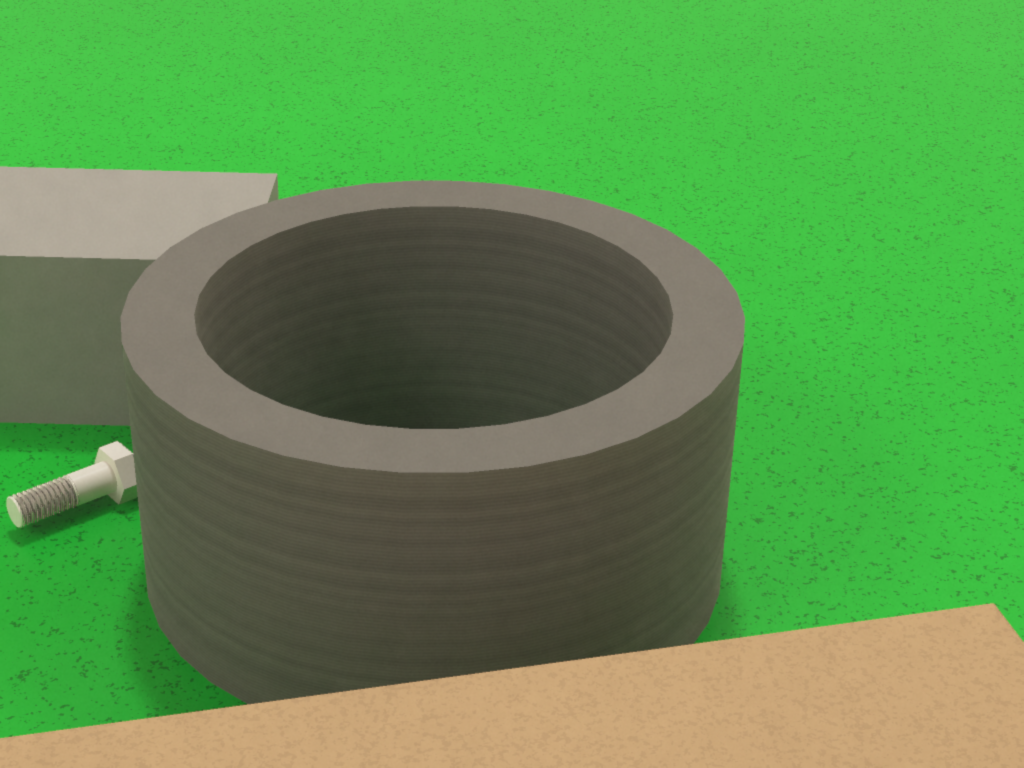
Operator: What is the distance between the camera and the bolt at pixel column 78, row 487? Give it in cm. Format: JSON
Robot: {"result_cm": 31.0}
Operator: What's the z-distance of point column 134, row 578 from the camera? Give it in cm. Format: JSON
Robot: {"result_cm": 29.8}
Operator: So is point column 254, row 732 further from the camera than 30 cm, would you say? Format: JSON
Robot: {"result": false}
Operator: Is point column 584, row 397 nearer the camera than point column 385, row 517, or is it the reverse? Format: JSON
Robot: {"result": "point column 385, row 517"}
